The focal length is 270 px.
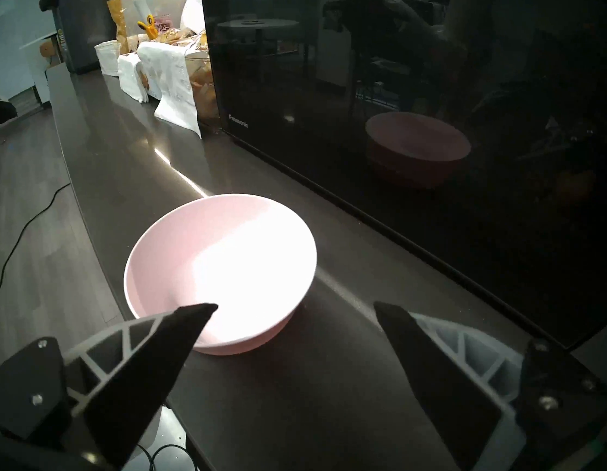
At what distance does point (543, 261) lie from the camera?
141 millimetres

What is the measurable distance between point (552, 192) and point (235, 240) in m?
0.209

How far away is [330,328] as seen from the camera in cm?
17.9

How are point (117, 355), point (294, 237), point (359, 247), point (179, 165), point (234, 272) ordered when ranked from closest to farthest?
point (117, 355)
point (294, 237)
point (234, 272)
point (359, 247)
point (179, 165)

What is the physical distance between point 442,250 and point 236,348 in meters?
0.160

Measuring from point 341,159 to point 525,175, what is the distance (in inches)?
5.27

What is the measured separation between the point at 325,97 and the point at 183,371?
221 mm

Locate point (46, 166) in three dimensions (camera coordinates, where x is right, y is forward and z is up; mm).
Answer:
(-2279, 1914, 620)

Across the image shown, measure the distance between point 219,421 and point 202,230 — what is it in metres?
0.132

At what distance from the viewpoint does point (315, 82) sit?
20.2cm

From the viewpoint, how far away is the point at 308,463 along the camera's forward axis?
124mm

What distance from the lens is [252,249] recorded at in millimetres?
212

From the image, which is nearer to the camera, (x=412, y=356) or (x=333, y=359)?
(x=412, y=356)

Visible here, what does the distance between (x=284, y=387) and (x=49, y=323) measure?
1492 millimetres

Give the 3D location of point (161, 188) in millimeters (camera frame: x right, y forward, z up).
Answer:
(-159, 284, 54)

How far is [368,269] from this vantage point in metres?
0.214

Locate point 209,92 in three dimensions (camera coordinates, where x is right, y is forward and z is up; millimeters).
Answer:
(-125, 334, 192)

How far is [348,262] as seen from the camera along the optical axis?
0.715ft

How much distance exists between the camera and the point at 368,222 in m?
0.246

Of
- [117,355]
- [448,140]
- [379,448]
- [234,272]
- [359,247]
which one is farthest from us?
[359,247]

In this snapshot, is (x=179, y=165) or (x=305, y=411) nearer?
(x=305, y=411)

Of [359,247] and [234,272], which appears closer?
[234,272]

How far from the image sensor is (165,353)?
0.259 feet
